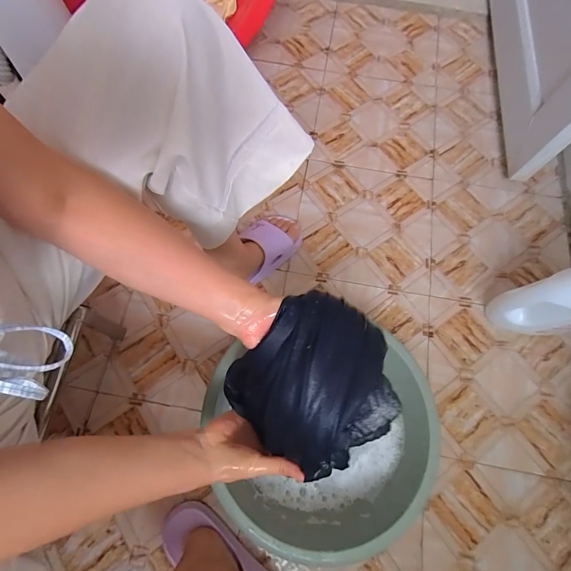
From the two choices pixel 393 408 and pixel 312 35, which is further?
pixel 312 35

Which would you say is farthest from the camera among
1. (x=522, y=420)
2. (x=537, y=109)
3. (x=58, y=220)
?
(x=537, y=109)

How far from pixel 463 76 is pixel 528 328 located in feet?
2.24

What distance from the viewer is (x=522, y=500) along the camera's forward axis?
0.57 m

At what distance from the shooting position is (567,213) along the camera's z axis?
0.75 metres

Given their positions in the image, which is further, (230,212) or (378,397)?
(230,212)

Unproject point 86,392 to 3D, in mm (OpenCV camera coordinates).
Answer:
(-364, 196, 611)

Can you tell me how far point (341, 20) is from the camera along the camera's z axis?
951mm

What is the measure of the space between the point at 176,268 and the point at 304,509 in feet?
1.42

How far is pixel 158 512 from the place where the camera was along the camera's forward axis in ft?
1.82

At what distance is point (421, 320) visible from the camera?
67.3 centimetres

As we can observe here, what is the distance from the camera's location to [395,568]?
0.53 meters

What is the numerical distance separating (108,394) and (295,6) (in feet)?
3.62

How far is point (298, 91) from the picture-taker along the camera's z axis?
0.87 m

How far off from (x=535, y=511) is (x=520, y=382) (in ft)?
0.68

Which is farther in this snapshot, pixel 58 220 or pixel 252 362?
pixel 252 362

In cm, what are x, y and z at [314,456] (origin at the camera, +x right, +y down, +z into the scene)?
(2.9, 17.3, 34.0)

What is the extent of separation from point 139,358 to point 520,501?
0.71 m

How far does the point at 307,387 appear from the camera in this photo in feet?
1.09

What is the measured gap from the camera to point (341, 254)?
0.72 metres

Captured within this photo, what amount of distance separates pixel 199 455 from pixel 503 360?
1.931ft

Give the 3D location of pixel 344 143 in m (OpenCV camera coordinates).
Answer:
(0.146, -0.348, 0.823)

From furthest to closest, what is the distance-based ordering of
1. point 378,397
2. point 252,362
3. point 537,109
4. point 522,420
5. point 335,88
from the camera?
point 335,88
point 537,109
point 522,420
point 252,362
point 378,397
